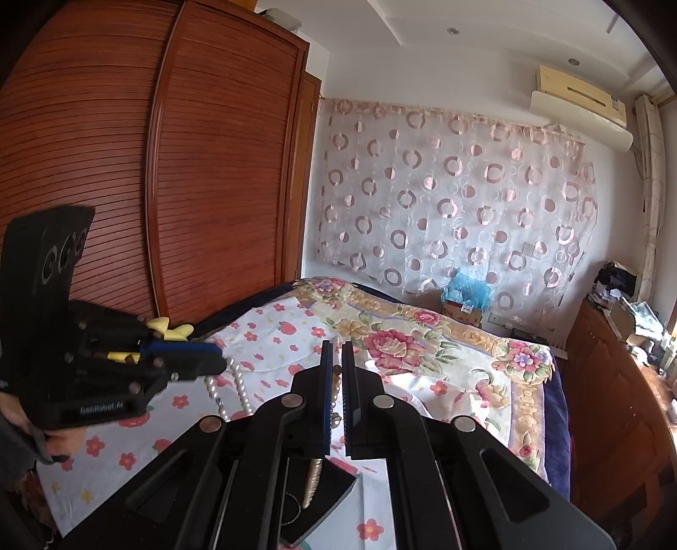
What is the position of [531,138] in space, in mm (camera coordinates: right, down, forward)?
(1362, -1027, 1222)

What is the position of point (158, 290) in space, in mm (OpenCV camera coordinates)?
(-655, 16, 790)

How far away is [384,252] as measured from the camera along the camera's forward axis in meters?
2.084

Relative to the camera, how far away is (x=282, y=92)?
3.193 ft

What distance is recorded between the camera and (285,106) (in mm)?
1028

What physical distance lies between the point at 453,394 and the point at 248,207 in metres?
1.123

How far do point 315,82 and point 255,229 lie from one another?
64.59 inches

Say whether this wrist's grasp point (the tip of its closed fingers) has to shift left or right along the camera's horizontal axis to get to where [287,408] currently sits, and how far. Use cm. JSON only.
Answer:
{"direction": "left", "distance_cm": 1.7}

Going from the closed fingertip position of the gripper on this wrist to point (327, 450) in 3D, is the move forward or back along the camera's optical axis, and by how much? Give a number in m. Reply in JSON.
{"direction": "back", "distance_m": 0.061}

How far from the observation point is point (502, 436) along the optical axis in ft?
2.046

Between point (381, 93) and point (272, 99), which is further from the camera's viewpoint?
point (381, 93)

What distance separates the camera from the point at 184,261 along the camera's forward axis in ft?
2.861

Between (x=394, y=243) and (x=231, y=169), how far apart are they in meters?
1.411

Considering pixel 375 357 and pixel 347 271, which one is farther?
pixel 347 271

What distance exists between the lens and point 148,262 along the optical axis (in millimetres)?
760

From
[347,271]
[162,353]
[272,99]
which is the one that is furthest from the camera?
[347,271]

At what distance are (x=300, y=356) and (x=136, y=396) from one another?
34.24 inches

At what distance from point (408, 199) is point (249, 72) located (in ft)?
4.692

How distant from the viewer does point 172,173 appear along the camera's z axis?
705 millimetres

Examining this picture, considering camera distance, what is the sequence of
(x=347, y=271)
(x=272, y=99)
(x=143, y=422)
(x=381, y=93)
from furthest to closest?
1. (x=347, y=271)
2. (x=381, y=93)
3. (x=272, y=99)
4. (x=143, y=422)

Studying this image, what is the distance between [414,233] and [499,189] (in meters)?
0.746

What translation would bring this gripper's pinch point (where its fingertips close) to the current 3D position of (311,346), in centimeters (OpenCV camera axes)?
(-10.4, 20.6, 89.2)

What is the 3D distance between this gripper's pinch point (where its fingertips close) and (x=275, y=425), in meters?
0.065

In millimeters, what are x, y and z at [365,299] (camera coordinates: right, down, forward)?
(155, 78, 1419)

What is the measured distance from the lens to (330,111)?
189.9 cm

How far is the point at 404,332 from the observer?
3.892ft
